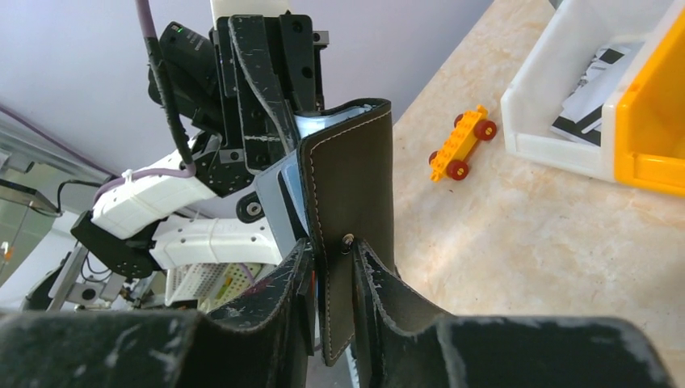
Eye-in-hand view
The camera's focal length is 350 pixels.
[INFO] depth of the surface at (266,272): 35.0 inches
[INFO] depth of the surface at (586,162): 12.2 inches
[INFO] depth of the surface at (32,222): 134.7 inches
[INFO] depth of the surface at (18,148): 25.3 inches
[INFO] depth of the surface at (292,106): 8.5 inches
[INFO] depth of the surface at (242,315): 2.8 inches
